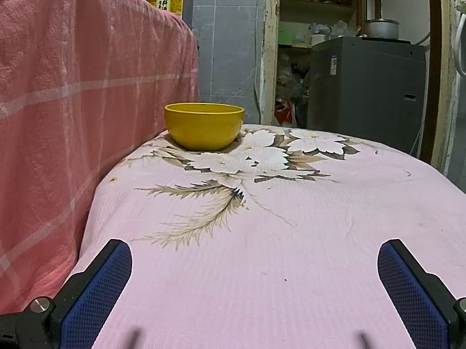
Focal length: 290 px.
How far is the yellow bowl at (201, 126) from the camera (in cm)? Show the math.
Real size ≈ 12.1 cm
Opposite edges: (166, 126), (240, 126)
Size in pixels = 240 − 166 = 74 px
Depth = focal length × real size / size in pixels = 290 × 12.1 / 74 = 47.4 cm
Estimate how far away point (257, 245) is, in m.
0.208
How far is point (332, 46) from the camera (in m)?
1.333
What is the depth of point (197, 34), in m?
0.859
